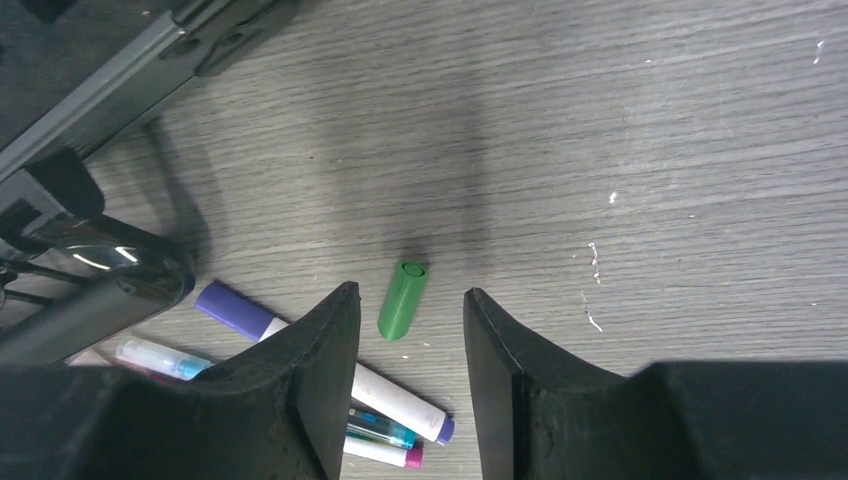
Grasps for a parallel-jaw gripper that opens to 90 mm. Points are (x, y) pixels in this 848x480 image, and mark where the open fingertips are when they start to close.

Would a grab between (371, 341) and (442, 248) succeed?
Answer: Yes

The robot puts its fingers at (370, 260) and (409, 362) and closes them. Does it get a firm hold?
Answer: No

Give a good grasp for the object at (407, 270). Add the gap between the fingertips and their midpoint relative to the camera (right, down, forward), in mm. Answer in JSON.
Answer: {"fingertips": [[376, 361], [433, 222]], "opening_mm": 69, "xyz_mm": [-6, 20, 168]}

